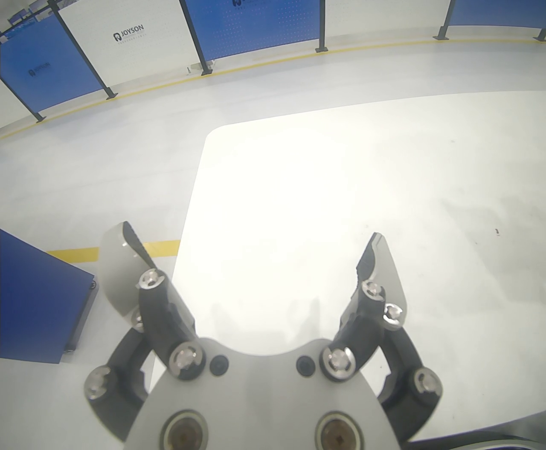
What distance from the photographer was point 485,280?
236 millimetres

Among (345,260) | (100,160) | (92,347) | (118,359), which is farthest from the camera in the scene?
(100,160)

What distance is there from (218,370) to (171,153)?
2000mm

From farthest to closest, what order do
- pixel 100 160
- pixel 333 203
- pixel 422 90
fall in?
1. pixel 100 160
2. pixel 422 90
3. pixel 333 203

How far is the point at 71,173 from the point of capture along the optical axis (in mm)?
1887

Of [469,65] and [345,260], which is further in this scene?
[469,65]

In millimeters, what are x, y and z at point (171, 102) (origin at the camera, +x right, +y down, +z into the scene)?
(-1101, -1440, 2344)

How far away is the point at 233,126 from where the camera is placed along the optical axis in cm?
53.1

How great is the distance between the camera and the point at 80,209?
1568mm

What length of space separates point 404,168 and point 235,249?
33.0 centimetres

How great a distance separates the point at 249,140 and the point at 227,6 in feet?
9.223

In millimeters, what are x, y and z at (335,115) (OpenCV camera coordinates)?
(168, -262, 484)

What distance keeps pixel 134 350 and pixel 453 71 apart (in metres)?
2.977

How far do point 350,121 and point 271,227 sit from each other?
0.329 m

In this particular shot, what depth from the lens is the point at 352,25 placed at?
2245 mm

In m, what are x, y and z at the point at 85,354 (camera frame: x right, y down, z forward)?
(-0.921, 0.667, 0.974)

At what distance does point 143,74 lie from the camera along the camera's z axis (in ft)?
8.889

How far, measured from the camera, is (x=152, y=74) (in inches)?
107.10

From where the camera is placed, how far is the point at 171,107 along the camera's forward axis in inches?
89.37

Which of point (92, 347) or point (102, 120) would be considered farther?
point (102, 120)

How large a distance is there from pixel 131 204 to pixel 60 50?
9.299 feet

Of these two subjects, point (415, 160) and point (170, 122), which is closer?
point (415, 160)

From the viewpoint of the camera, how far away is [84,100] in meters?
2.909
